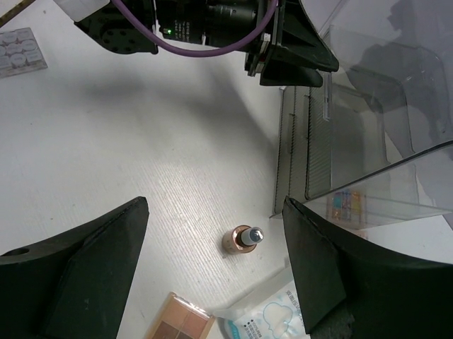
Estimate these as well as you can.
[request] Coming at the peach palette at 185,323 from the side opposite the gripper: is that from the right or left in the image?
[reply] Left.
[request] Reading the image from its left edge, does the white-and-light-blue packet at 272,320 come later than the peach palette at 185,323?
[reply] Yes.
